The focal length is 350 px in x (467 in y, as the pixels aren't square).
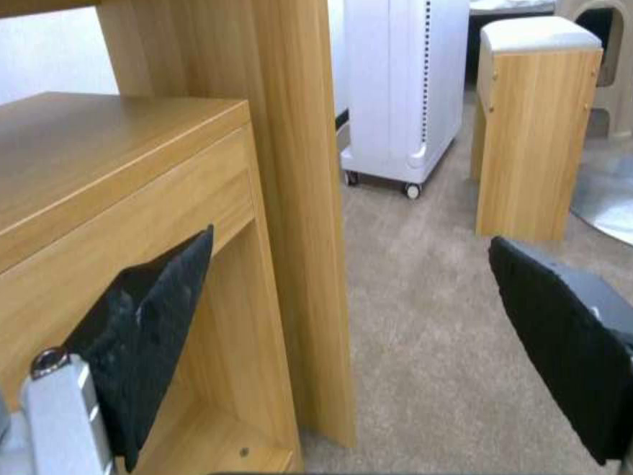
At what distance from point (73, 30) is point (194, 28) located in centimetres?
53.2

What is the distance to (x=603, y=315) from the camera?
8.1cm

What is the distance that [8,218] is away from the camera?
8.45 inches

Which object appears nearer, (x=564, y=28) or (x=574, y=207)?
(x=564, y=28)

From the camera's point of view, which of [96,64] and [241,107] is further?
[96,64]

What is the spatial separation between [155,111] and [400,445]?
59.3cm

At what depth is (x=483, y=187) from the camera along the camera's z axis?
1013mm

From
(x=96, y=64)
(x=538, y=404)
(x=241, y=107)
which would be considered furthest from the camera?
(x=96, y=64)

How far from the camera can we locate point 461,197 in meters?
1.316

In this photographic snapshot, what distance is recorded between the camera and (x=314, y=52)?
0.386 m

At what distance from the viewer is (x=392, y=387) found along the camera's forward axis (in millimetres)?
758

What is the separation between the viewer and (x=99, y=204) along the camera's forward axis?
0.244 m

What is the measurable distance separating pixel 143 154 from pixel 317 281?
281 millimetres

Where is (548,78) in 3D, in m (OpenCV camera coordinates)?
(0.575, -0.295, 0.852)

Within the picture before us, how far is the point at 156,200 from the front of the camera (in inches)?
11.01

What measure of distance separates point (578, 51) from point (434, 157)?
0.550m

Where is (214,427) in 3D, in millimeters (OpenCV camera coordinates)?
(-166, 233, 570)

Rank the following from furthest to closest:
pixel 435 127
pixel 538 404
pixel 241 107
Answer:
1. pixel 435 127
2. pixel 538 404
3. pixel 241 107

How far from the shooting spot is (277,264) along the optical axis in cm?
52.6

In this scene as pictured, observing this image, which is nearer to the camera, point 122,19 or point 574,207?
point 122,19

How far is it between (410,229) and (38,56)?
3.465ft

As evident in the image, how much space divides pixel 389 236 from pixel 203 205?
94.9 centimetres

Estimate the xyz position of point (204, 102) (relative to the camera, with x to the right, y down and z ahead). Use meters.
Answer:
(-0.114, -0.102, 0.360)
